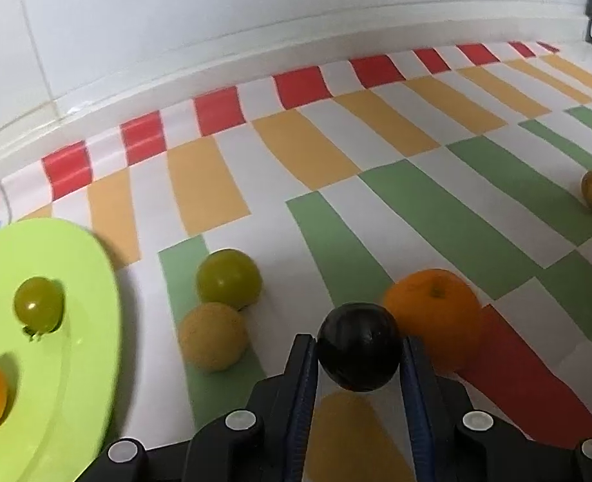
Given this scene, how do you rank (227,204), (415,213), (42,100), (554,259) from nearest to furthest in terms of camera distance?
(554,259) < (415,213) < (227,204) < (42,100)

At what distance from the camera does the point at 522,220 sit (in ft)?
0.632

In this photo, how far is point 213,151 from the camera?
10.97 inches

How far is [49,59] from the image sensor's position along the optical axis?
24.3 centimetres

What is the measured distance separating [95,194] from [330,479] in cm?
24.4

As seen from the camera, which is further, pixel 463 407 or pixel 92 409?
pixel 92 409

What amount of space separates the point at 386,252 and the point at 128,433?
0.476 ft

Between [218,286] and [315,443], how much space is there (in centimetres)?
7.5

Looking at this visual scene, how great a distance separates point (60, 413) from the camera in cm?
13.7

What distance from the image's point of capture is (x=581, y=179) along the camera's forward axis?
213 mm

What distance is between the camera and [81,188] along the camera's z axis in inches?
10.77

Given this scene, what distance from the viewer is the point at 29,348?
16.8 centimetres

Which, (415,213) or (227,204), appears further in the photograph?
(227,204)

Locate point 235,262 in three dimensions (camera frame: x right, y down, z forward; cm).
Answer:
(-2.6, 0.9, 17.0)

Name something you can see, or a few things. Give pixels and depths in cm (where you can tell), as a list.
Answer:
- large orange (432, 318): 12.7 cm
- small dark round fruit (358, 344): 11.4 cm
- green fruit (38, 303): 16.3 cm
- lime-green plate (2, 453)
- striped cloth (299, 144): 27.0 cm

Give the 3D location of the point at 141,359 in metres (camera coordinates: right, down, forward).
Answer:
(-0.071, 0.052, 0.164)

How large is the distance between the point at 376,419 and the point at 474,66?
0.365 meters

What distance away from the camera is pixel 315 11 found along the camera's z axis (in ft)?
1.032
